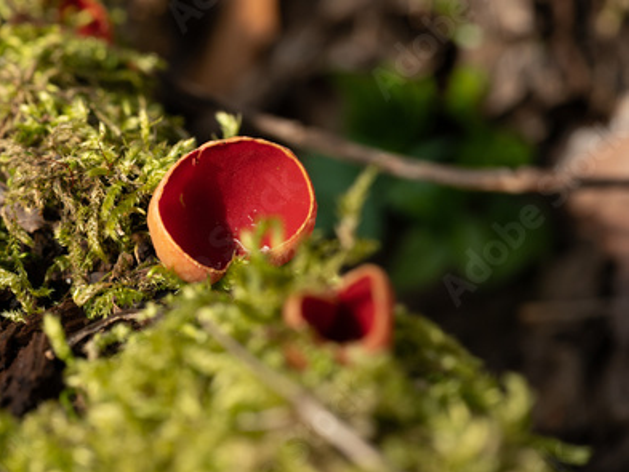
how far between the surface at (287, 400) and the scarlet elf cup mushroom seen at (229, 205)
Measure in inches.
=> Estimated: 2.7 inches.
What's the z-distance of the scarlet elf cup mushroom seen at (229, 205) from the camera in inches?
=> The camera is 8.5 inches from the scarlet elf cup mushroom seen at (229, 205).
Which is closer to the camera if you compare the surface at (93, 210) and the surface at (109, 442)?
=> The surface at (109, 442) is the nearer one.
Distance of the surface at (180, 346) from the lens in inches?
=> Somewhere near 6.6 inches.
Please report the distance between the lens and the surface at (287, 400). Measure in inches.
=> The camera is 6.1 inches from the surface at (287, 400).
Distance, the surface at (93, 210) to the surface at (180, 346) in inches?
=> Best guess: 1.9 inches.
